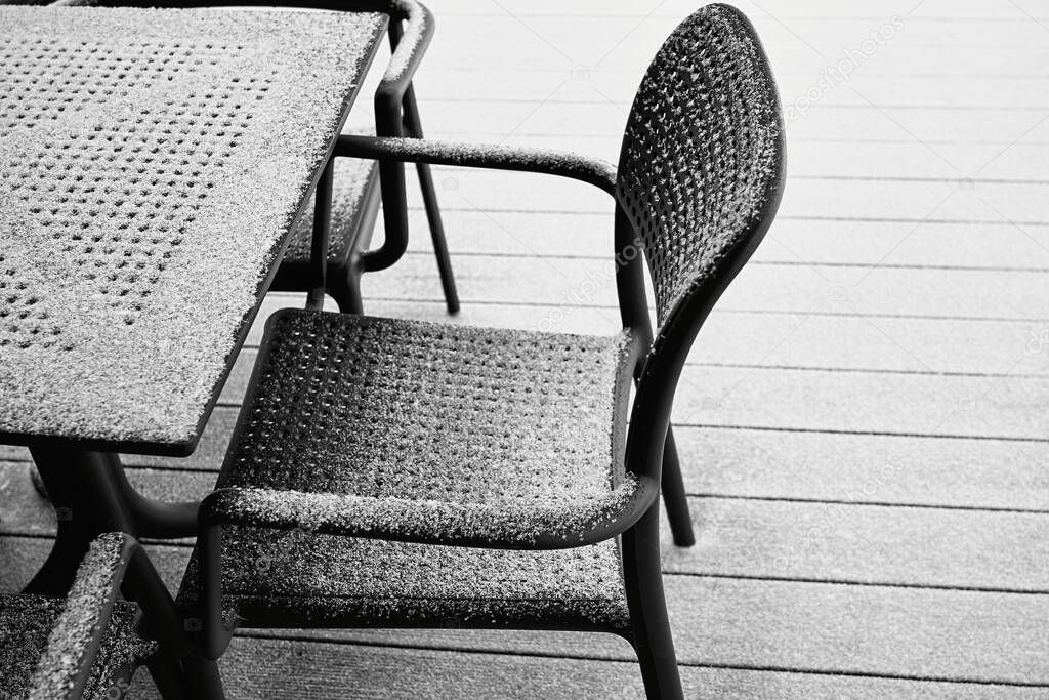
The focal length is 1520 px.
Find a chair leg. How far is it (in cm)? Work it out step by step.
Position in the image: (432, 207)
Edge pixels: (407, 89), (453, 312)
Size in pixels = sqrt((453 - 407)^2 + (312 - 89)^2) = 228 px
True size ≈ 34.9 cm
Distance from the camera = focal length * true size / size in pixels = 1520 * 34.9 / 228 = 232.7 cm
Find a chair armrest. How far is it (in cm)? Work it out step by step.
Position in the image: (395, 529)
Edge pixels: (198, 544), (657, 497)
Size in pixels = sqrt((657 - 198)^2 + (544 - 497)^2) = 461 px
True size ≈ 41.5 cm
Distance from the camera = focal length * true size / size in pixels = 1520 * 41.5 / 461 = 136.8 cm
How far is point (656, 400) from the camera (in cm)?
137.3
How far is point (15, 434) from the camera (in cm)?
128.1
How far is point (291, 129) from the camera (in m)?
1.61
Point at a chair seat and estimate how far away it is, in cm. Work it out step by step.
Position in the image: (429, 474)
Edge pixels: (218, 483), (621, 464)
Size in pixels = sqrt((621 - 218)^2 + (483 - 464)^2) = 403 px
True size ≈ 43.3 cm
Distance from the camera = focal length * true size / size in pixels = 1520 * 43.3 / 403 = 163.3 cm
